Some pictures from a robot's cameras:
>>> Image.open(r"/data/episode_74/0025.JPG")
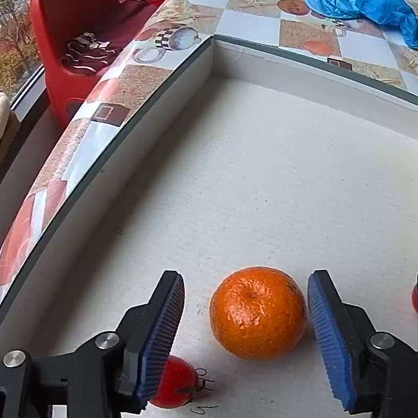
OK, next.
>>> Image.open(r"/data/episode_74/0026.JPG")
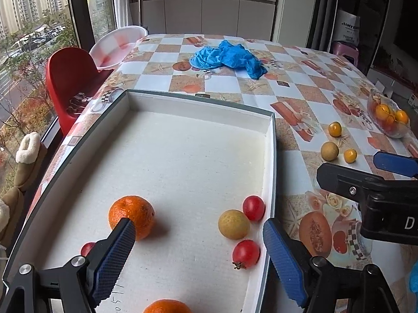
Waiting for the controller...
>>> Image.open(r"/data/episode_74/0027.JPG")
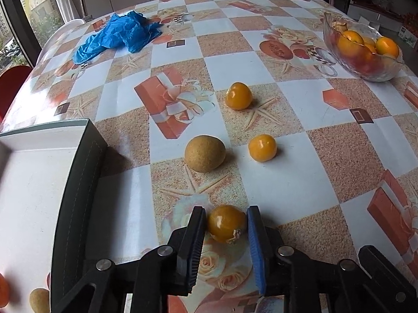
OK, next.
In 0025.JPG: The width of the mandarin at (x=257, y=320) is 3.7 centimeters.
